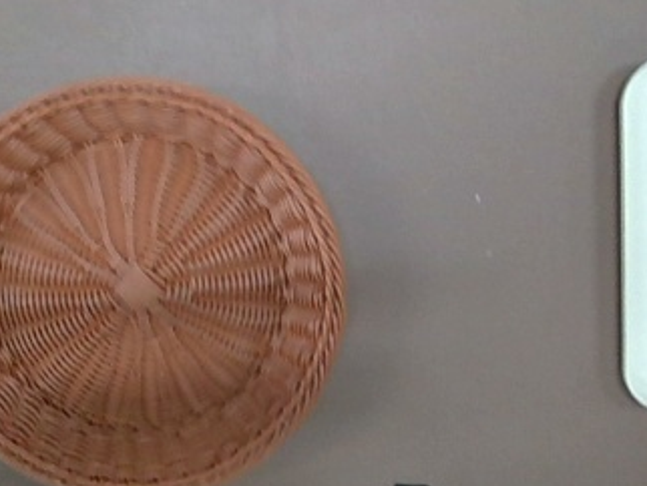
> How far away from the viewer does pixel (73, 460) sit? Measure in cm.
Maybe 54.0 cm.
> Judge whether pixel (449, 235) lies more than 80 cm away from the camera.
No
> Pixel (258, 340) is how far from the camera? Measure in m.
Close to 0.573 m.
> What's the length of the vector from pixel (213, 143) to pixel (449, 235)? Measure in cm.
Estimated: 19.0 cm.
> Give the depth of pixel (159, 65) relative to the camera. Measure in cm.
The camera is 55.0 cm from pixel (159, 65).
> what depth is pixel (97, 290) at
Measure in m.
The depth is 0.554 m.
